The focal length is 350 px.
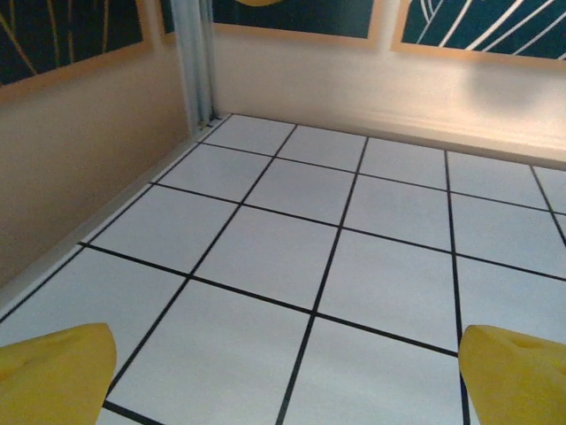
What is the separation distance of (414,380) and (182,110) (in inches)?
17.78

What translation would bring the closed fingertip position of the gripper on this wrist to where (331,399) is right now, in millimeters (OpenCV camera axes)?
(28, 74, 109)

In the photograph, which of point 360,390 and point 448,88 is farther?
point 448,88

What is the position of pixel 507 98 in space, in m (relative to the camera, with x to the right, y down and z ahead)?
(0.277, -0.142, 0.426)

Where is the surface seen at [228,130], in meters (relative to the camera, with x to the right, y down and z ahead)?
(-0.072, -0.115, 0.479)

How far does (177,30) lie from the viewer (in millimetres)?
462

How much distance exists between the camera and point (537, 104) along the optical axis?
16.47 inches

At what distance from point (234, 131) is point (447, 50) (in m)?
0.283

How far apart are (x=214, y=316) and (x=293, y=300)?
2.28 inches

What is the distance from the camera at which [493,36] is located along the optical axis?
39.9 centimetres

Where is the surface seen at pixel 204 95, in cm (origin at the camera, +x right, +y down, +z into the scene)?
(-11.6, -18.1, 52.9)

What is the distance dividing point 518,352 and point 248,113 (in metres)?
0.517

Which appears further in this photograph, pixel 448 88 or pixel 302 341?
pixel 448 88

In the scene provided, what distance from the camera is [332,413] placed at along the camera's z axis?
0.197 metres

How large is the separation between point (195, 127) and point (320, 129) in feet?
0.615

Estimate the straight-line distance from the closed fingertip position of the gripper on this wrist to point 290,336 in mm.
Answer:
149

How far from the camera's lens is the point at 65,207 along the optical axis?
34.1cm

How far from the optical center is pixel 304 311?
25.2 cm

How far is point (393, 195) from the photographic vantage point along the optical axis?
0.369 m

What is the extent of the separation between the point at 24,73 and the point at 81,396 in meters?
0.314

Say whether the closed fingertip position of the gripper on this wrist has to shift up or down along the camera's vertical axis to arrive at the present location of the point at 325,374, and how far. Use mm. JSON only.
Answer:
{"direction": "down", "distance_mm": 64}

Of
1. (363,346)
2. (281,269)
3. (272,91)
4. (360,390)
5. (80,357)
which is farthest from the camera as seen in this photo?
(272,91)

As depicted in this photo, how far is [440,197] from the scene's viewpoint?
36.8 centimetres

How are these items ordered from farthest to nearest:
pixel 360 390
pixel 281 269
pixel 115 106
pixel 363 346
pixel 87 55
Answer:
pixel 115 106 → pixel 87 55 → pixel 281 269 → pixel 363 346 → pixel 360 390

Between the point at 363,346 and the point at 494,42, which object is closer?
the point at 363,346

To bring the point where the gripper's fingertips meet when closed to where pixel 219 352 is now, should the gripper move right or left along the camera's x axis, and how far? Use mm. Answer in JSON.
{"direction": "left", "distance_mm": 41}

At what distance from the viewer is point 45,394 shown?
68 mm
